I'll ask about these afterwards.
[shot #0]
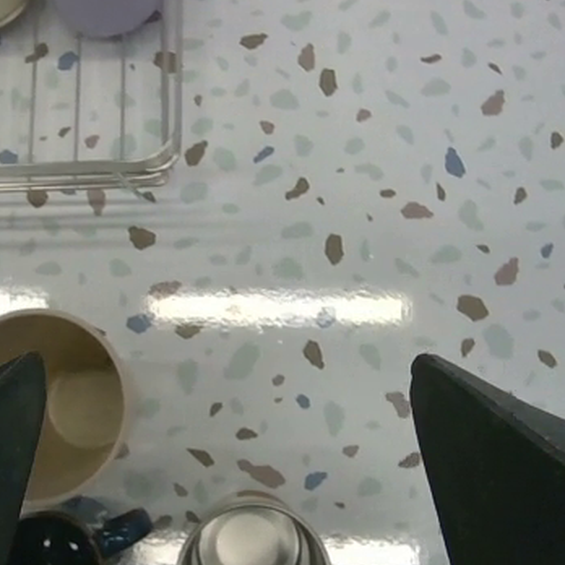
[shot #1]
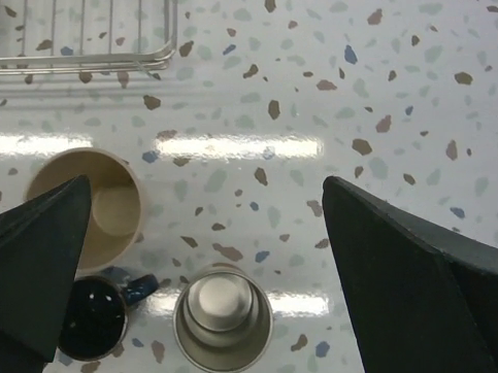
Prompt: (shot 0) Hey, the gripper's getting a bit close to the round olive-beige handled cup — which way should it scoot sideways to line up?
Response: left

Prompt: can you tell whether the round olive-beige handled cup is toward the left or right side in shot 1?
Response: left

